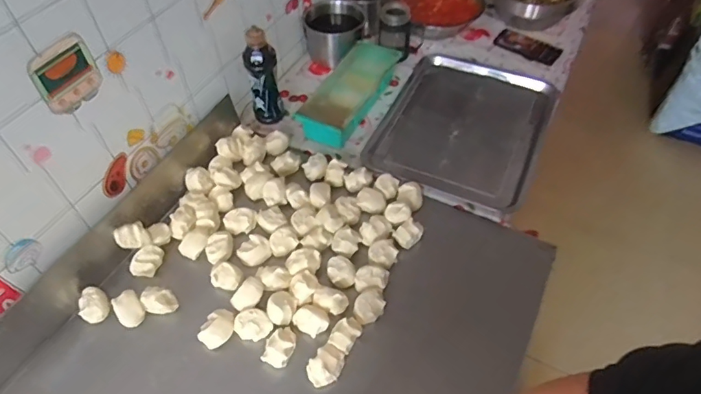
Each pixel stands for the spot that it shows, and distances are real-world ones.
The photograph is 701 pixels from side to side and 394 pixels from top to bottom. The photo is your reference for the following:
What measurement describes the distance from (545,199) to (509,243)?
1.193 m

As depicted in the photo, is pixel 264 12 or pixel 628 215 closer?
pixel 264 12

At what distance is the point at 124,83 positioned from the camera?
78.1cm

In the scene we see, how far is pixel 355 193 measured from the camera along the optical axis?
3.148 ft

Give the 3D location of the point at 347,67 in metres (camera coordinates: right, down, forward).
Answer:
(-0.007, -0.300, 1.122)

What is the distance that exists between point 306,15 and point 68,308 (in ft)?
2.653

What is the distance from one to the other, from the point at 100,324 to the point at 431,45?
977 millimetres

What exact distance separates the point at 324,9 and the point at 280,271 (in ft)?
2.188

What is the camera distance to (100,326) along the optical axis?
2.591ft

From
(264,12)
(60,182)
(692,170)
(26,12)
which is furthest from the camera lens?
(692,170)

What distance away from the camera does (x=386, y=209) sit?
2.963 ft

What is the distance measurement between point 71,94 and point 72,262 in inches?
11.05

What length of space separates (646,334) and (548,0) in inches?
48.62

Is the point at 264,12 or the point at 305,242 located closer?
the point at 305,242

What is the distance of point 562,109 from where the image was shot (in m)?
2.144

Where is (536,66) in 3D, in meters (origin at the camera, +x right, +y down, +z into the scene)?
(0.454, -0.319, 1.180)

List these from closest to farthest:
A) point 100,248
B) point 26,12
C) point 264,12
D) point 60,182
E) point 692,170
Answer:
point 26,12, point 60,182, point 100,248, point 264,12, point 692,170

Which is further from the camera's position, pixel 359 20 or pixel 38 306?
pixel 359 20

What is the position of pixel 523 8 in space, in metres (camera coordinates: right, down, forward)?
(0.439, -0.476, 1.222)

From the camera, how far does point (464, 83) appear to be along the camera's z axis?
119.3 cm

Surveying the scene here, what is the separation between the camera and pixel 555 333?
1.709m

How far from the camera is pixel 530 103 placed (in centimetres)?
111.9

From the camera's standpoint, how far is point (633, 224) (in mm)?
1933
